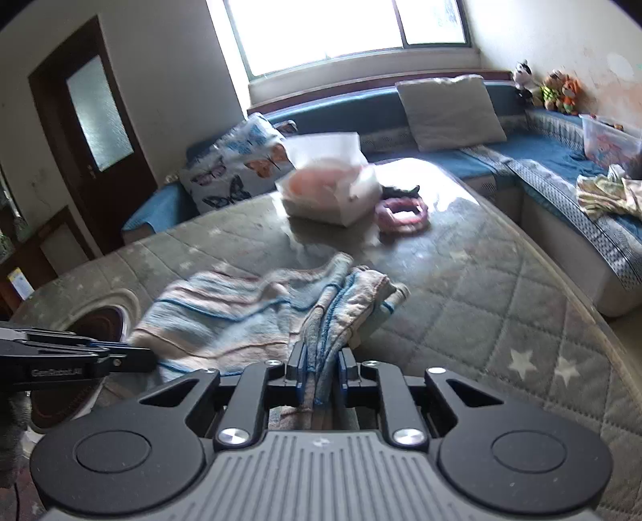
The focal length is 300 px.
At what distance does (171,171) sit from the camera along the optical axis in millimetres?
1803

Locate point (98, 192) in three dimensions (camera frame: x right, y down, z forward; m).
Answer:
(-1.952, -0.743, 1.988)

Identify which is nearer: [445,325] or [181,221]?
[445,325]

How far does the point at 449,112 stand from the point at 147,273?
172.2 centimetres

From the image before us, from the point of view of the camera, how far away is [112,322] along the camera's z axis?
0.341 metres

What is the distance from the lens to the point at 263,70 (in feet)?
6.705

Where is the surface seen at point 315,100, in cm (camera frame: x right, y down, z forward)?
(-4.3, -119.1, 176.0)

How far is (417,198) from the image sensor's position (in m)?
0.372

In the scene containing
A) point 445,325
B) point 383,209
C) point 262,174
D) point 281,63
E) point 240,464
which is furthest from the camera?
point 281,63

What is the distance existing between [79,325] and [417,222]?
1.708 feet

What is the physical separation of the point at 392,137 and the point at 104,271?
5.407 feet

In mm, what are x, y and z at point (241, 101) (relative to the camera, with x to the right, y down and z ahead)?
(-522, -1149, 1656)

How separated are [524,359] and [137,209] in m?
2.600

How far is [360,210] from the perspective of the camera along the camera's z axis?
36.4cm

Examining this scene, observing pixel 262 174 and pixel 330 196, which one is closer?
pixel 330 196

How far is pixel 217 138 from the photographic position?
1651 millimetres

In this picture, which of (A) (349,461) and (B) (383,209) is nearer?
(A) (349,461)

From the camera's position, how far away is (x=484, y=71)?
1643 mm

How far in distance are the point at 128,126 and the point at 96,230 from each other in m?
1.015

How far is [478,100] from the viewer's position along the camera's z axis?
1364 mm

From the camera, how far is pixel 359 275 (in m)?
0.169

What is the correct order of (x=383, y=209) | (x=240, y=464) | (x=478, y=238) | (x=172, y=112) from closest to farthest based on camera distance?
1. (x=240, y=464)
2. (x=478, y=238)
3. (x=383, y=209)
4. (x=172, y=112)

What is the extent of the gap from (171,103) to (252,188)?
0.977 metres
